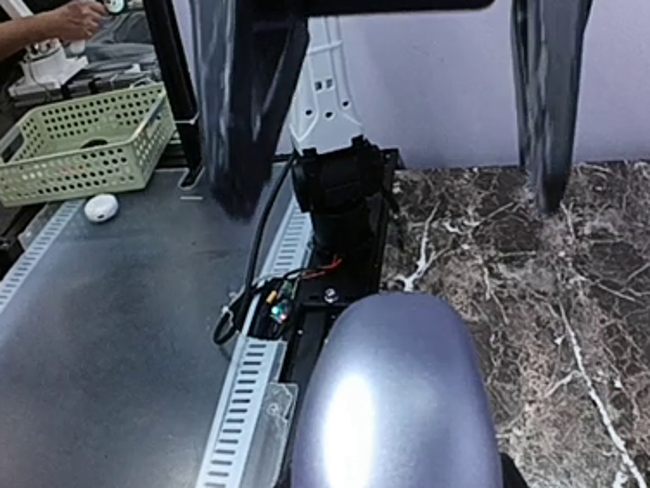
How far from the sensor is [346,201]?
0.590 meters

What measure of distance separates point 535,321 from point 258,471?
284 mm

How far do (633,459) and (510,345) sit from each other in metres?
0.157

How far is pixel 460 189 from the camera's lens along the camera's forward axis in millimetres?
722

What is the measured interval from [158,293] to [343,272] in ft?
0.693

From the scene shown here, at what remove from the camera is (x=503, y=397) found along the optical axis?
47.1cm

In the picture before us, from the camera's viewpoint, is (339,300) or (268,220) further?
(268,220)

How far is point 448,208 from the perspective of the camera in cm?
69.3

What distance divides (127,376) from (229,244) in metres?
0.212

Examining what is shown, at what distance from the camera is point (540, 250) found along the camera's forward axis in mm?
606

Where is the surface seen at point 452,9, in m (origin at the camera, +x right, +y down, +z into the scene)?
(0.033, -0.062, 0.146)

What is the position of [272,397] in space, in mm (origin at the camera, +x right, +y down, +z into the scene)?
(-48, 135, 514)

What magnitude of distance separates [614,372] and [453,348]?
1.479 ft

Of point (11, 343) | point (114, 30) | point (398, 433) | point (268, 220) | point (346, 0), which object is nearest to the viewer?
point (398, 433)

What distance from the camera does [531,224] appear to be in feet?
2.115

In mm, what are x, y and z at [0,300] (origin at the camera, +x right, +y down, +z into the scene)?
(-415, 80, 684)

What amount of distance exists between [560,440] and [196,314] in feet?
1.245

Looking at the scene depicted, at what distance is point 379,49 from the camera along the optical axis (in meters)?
0.732

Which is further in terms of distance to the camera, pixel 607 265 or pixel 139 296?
pixel 139 296

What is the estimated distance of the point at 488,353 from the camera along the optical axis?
0.512 metres

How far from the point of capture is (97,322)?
0.627 metres

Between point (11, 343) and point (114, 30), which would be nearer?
point (11, 343)

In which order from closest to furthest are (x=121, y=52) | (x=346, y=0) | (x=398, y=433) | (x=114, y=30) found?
1. (x=398, y=433)
2. (x=346, y=0)
3. (x=121, y=52)
4. (x=114, y=30)
